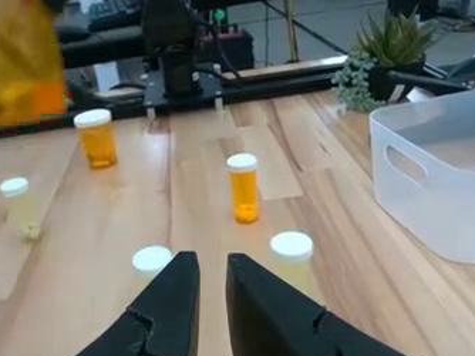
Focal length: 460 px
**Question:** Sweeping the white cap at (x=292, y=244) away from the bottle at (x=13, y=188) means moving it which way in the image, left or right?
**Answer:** Right

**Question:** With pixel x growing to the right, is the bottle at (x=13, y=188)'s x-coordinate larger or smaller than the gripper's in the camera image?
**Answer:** Smaller

